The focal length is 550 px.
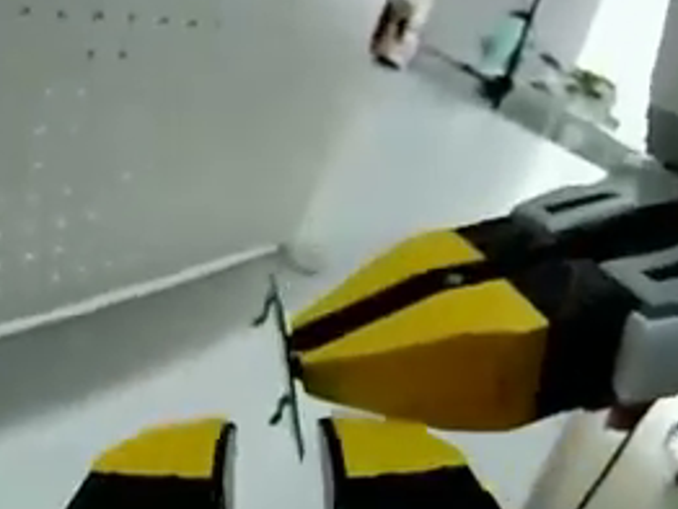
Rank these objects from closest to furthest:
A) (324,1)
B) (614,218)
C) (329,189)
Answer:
(614,218), (324,1), (329,189)

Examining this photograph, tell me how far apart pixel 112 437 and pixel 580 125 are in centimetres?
317.0

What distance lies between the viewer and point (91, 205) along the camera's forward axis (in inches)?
14.80

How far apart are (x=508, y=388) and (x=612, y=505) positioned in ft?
6.280

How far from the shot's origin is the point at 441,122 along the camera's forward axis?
4.860 feet

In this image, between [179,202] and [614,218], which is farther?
[179,202]

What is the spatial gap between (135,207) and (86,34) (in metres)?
0.161

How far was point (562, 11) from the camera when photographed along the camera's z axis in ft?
15.137

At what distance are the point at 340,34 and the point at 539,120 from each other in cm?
292.2

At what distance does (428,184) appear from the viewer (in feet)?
3.304

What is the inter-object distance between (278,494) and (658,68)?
34.9 cm

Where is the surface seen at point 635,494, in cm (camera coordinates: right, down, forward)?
(105.9, 88.8, 162.0)

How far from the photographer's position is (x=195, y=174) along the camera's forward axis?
1.474 ft

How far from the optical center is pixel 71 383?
0.372 m

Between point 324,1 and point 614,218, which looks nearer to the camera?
point 614,218

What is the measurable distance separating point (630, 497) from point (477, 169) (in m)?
1.343

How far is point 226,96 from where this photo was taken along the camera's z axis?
1.391 feet

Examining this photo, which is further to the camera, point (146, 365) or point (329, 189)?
point (329, 189)

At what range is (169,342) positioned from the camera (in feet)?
1.480

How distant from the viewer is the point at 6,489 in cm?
27.8

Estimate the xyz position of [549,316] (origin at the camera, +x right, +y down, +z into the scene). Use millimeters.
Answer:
(40, 13, 99)

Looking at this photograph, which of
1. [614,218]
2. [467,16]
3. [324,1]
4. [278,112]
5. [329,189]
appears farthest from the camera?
[467,16]

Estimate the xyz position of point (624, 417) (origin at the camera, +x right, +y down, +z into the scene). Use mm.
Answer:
(88, 53, 148)
